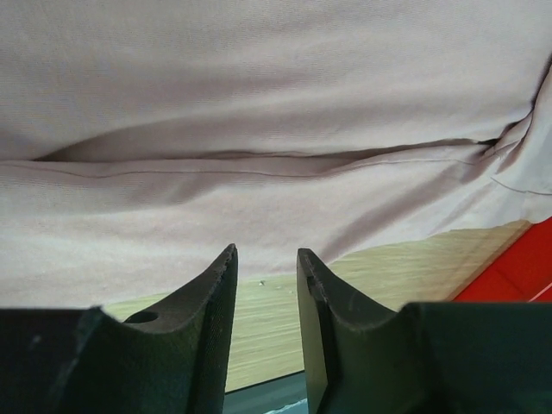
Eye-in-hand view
(1) Tell me how far into the scene pixel (235, 343) sits, measured from the camera.
Solution: Roughly 0.343 metres
(2) Which is nearer in depth, pixel (330, 173) or pixel (83, 15)?
Solution: Pixel (83, 15)
(3) Tell me the distance from the viewpoint to pixel (76, 235).
Solution: Roughly 0.166 metres
